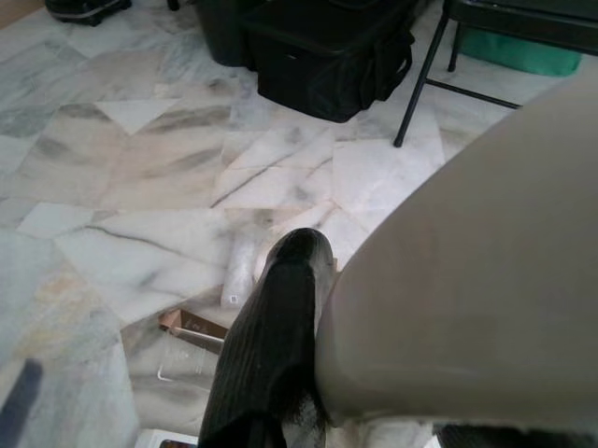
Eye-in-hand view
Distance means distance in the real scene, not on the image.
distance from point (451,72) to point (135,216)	102 centimetres
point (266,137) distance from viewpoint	106 centimetres
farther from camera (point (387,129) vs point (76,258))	point (387,129)
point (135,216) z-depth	93 centimetres
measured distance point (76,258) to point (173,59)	79 centimetres
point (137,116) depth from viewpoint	115 centimetres
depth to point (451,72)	117 centimetres
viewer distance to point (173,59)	132 centimetres
